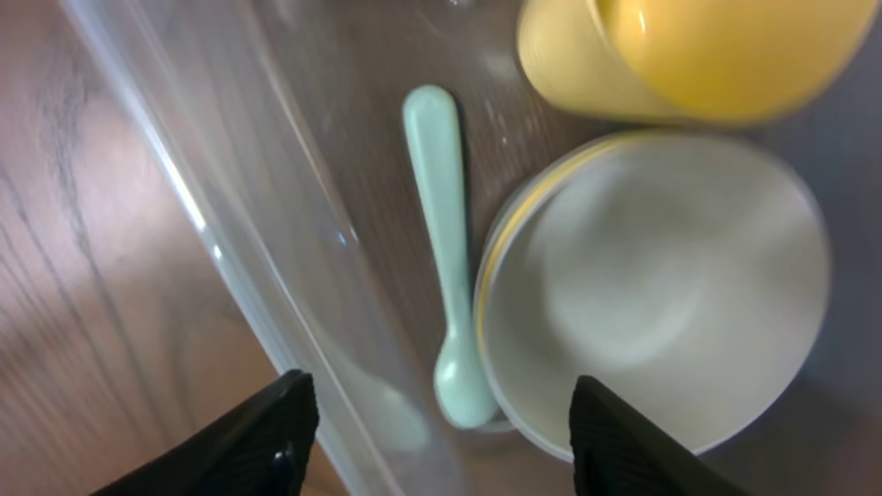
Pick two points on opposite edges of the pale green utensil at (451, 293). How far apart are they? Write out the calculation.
Physical size ≈ 15.8 cm
Edge pixels: (423, 87), (470, 427)
Apparent size = √((470 - 423)² + (427 - 87)²) = 343 px
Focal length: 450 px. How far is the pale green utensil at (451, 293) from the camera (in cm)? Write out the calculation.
Distance from the camera = focal length · physical size / apparent size = 450 · 15.8 / 343 = 20.7 cm
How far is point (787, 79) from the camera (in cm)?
11.2
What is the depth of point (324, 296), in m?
0.203
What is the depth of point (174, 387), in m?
0.207
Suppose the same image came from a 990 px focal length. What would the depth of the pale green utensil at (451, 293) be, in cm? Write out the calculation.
Distance from the camera = focal length · physical size / apparent size = 990 · 15.8 / 343 = 45.6 cm
